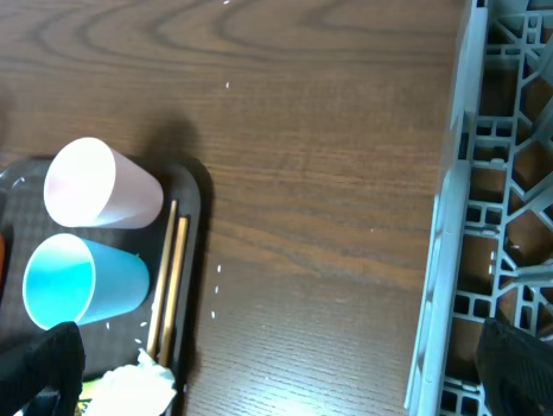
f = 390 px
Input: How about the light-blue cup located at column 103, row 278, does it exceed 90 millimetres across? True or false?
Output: False.
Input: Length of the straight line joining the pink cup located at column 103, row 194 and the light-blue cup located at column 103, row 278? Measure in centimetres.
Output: 6.9 centimetres.
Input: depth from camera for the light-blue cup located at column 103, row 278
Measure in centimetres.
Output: 31.2 centimetres.
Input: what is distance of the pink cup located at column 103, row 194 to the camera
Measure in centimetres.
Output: 32.0 centimetres.
